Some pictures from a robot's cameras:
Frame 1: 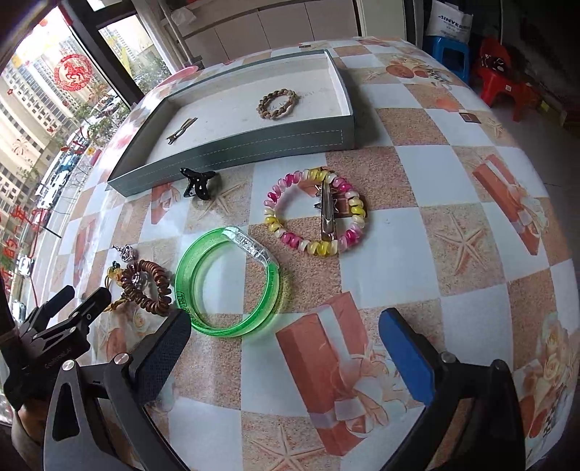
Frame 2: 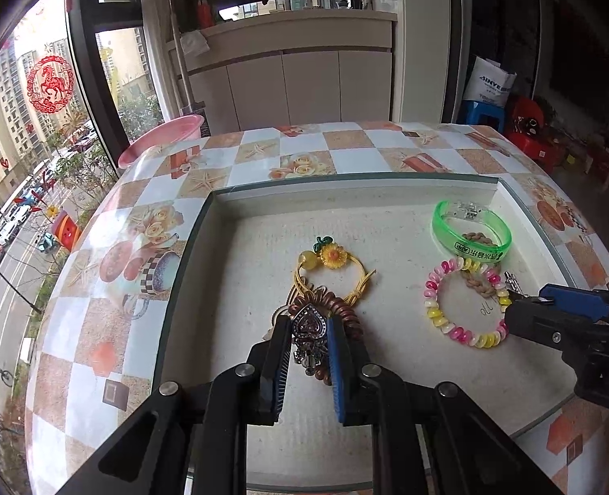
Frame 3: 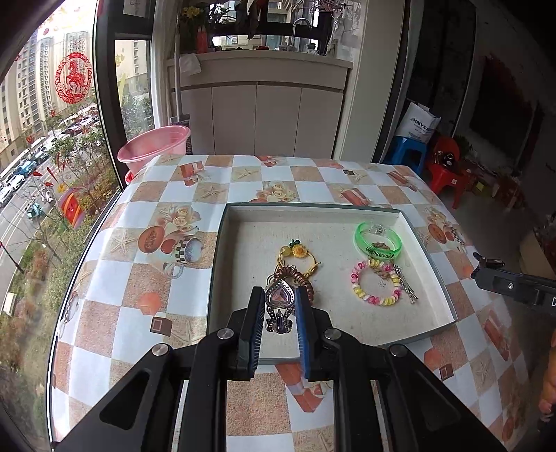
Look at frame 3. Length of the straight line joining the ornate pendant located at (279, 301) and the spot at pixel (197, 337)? 13.4 cm
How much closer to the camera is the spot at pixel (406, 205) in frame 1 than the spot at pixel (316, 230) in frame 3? 17.9 cm
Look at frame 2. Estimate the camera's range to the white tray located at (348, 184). 20.9 cm
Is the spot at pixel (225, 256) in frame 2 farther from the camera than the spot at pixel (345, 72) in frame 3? no
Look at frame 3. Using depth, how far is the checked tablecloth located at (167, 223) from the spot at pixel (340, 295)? 27.1 cm
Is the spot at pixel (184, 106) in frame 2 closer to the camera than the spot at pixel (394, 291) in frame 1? no
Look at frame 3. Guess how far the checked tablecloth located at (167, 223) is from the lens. 30.1 cm
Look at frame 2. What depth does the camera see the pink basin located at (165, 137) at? 92.9 cm
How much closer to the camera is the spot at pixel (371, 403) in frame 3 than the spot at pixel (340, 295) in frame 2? 12.2 cm
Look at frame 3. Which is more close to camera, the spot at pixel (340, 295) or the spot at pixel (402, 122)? the spot at pixel (340, 295)
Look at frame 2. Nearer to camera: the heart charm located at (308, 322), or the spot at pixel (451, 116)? the heart charm located at (308, 322)
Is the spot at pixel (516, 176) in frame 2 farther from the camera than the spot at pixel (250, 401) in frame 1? yes
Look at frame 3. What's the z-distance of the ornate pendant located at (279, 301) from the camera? 12.2 cm
